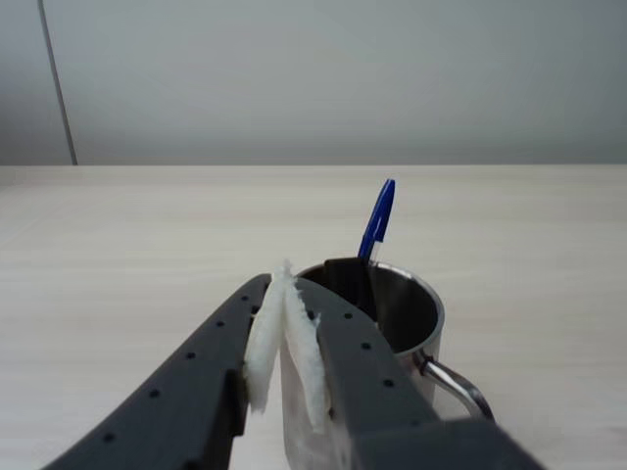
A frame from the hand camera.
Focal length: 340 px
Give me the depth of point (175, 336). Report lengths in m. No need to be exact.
roughly 0.35 metres
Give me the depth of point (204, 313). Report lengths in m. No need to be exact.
roughly 0.37 metres
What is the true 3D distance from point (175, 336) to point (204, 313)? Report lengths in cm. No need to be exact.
roughly 4 centimetres
